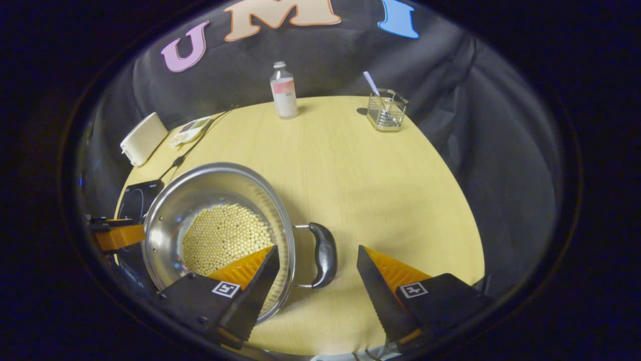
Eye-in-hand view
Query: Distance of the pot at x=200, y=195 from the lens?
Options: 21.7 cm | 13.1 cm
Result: 21.7 cm
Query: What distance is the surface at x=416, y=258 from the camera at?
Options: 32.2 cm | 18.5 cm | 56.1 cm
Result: 18.5 cm
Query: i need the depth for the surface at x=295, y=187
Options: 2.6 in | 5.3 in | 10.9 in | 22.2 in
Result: 10.9 in
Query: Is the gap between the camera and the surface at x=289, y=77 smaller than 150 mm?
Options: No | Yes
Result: No
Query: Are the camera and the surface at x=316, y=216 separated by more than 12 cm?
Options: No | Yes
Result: Yes
